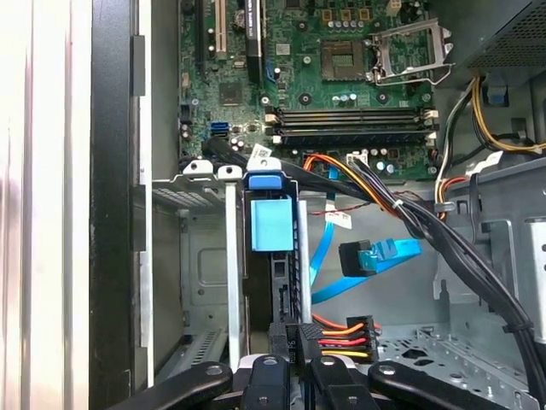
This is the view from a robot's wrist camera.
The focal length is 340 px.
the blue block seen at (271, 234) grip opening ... 21 mm.
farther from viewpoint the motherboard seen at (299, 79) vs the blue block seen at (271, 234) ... The motherboard.
